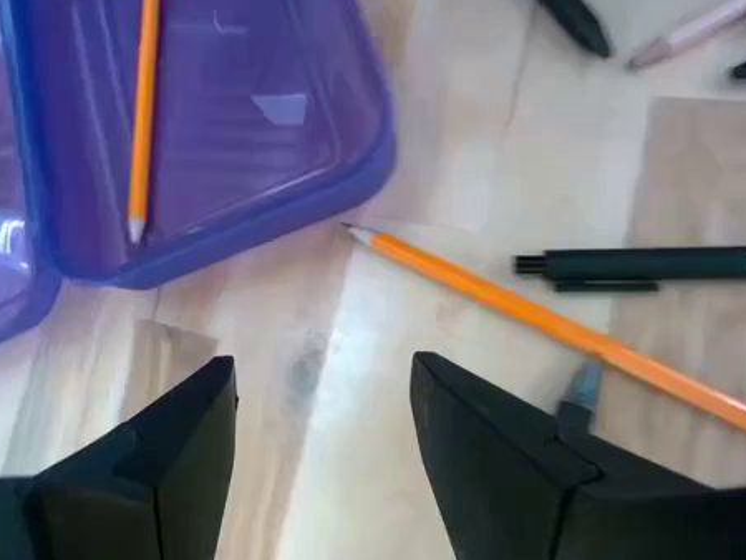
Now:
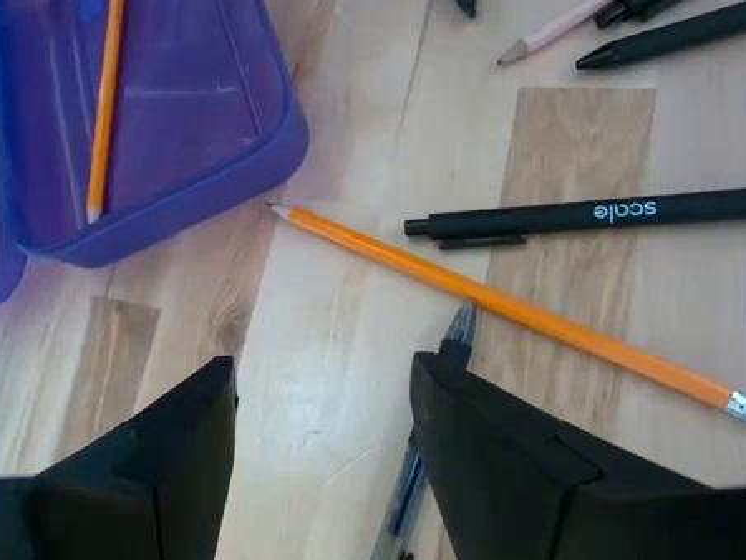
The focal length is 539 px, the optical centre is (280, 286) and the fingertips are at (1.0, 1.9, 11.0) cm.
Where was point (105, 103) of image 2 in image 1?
[144, 99]
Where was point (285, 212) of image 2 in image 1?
[366, 237]
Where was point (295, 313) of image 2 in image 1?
[377, 354]
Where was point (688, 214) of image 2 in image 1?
out of view
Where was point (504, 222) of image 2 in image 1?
[636, 266]
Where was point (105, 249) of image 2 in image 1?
[152, 277]
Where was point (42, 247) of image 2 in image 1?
[80, 277]
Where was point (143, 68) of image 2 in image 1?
[188, 56]
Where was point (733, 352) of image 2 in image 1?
out of view
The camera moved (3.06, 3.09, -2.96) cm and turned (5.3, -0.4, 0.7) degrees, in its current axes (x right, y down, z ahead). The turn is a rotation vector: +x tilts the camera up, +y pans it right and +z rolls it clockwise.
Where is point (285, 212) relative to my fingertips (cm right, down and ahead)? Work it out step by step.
Match in image 1: (366, 237)
Lens distortion: small
Without the rotation = (366, 237) rotated by (-5.3, 0.4, -0.7) degrees = (369, 286)
Shift in x = 369 − 285 = 84 px
Pixels from centre = 369 − 280 = 89 px
Depth = (focal length × move right − pixels from centre × move ahead) / shift = (539 × 3.06 − 89 × (-2.96)) / 84 = (1649.34 − (-263.44)) / 84 = 1912.78 / 84 = 22.8 cm
Right of the camera = (x − centre x) × depth / focal length = (285 − 280) × 22.8 / 539 = 0.2 cm
Down from the camera = (y − centre y) × depth / focal length = (212 − 286) × 22.8 / 539 = -3.1 cm
Offset = (right, down, depth) − fingertips = (0.2, -3.1, 22.8) − (1.0, 1.9, 11.0) = (-0.8, -5.0, 11.8) cm
Is that point where the fingertips would close? no
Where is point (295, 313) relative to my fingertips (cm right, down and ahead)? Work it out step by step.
Match in image 1: (377, 354)
Lens distortion: small
Without the rotation = (377, 354) rotated by (-5.3, 0.4, -0.7) degrees = (384, 404)
Shift in y = 404 − 313 = 91 px
Pixels from centre = 404 − 286 = 118 px
Depth = (focal length × move down − pixels from centre × move ahead) / shift = (539 × 3.09 − 118 × (-2.96)) / 91 = (1665.51 − (-349.28)) / 91 = 2014.79 / 91 = 22.1 cm
Right of the camera = (x − centre x) × depth / focal length = (295 − 280) × 22.1 / 539 = 0.6 cm
Down from the camera = (y − centre y) × depth / focal length = (313 − 286) × 22.1 / 539 = 1.1 cm
Offset = (right, down, depth) − fingertips = (0.6, 1.1, 22.1) − (1.0, 1.9, 11.0) = (-0.4, -0.8, 11.1) cm
Is that point where the fingertips would close? no
